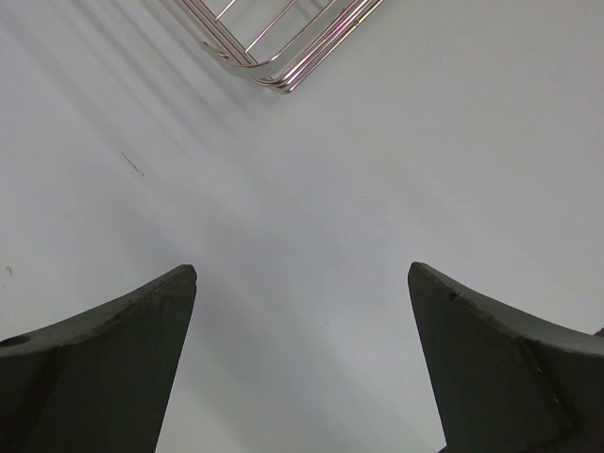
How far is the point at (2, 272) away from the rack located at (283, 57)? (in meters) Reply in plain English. Measured in 3D, the distance from the point at (2, 272) to the rack located at (283, 57) is 0.289 meters.
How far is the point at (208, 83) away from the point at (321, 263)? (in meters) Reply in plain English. Measured in 3D, the distance from the point at (208, 83) to the point at (321, 263) is 0.160 meters.
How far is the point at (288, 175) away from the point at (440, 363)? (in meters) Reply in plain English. Measured in 3D, the distance from the point at (288, 175) to the point at (440, 363) is 0.186 meters.
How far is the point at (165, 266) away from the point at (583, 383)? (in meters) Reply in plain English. Measured in 3D, the distance from the point at (165, 266) to the point at (583, 383) is 0.276 meters.
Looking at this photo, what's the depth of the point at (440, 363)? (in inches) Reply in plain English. The point at (440, 363) lies at roughly 4.6 inches from the camera.
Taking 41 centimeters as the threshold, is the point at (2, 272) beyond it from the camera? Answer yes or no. no
